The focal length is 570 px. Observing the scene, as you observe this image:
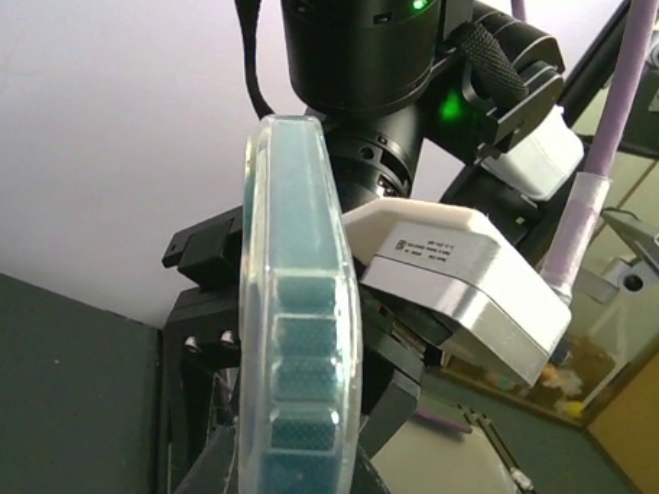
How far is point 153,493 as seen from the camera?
476 millimetres

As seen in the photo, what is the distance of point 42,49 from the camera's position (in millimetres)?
576

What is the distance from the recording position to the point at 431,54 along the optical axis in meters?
0.21

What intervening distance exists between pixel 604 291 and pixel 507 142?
0.65m

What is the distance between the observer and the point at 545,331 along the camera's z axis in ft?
0.51

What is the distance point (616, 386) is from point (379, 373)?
3.94 metres

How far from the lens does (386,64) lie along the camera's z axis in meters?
0.20

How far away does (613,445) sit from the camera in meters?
3.55

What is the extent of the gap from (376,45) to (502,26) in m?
0.10

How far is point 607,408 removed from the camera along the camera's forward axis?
3680 mm

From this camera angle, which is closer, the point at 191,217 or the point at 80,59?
the point at 80,59

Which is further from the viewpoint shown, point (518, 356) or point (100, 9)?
point (100, 9)

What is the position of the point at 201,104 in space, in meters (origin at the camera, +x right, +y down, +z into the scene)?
(-0.146, -0.162, 0.641)

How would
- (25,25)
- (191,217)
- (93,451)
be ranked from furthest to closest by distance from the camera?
(191,217) > (25,25) > (93,451)

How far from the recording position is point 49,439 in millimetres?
458

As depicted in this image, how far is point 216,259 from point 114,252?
1.804 feet

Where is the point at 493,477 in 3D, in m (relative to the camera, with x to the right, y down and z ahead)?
(0.239, 0.338, 0.841)
